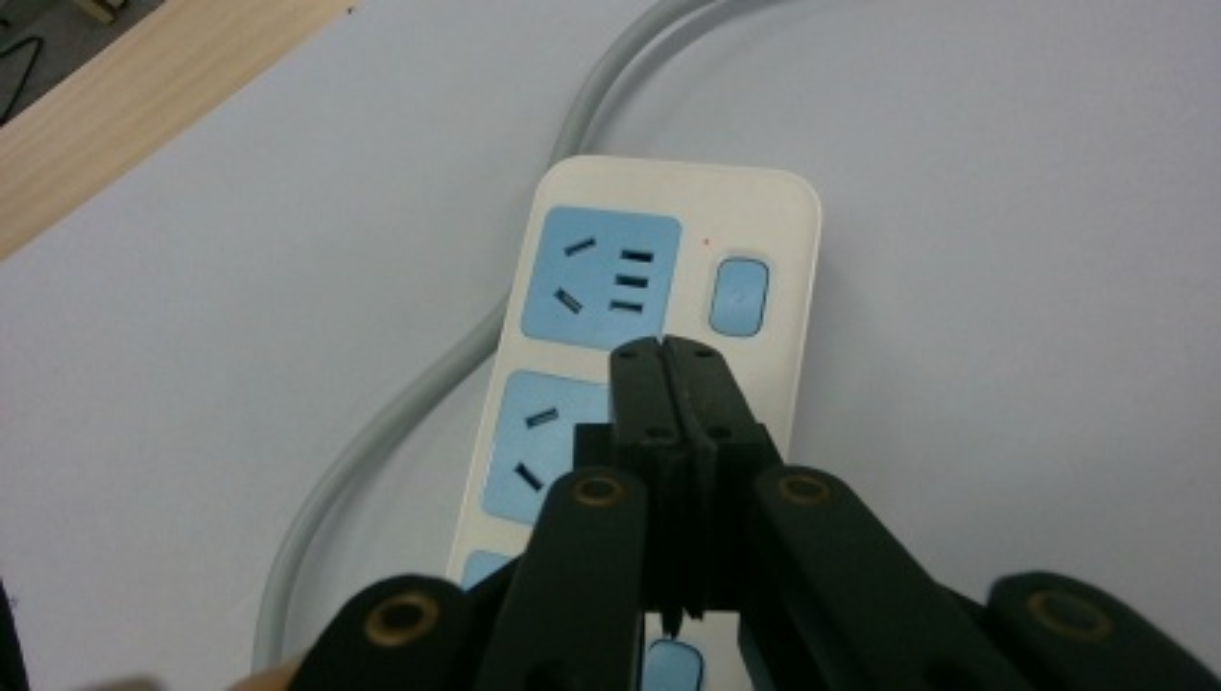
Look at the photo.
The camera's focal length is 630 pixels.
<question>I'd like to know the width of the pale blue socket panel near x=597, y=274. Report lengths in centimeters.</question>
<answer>3.4 cm</answer>
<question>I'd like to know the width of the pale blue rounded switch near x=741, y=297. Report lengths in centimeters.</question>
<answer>1.1 cm</answer>
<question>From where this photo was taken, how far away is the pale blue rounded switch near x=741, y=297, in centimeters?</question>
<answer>14.1 cm</answer>
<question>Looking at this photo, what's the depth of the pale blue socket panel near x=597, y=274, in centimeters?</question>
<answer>15.0 cm</answer>
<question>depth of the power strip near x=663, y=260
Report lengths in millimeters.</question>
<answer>147 mm</answer>
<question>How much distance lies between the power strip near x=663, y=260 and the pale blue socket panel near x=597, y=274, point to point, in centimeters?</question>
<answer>1.6 cm</answer>
